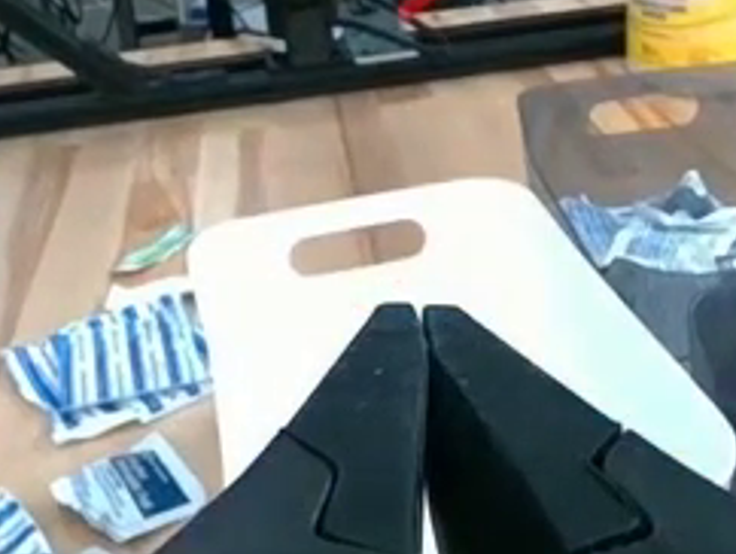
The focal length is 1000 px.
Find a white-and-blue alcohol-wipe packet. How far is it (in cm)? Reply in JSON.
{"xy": [138, 494], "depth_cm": 37.5}
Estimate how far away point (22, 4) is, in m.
0.734
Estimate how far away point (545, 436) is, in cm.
7.5
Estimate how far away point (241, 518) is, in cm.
6.2
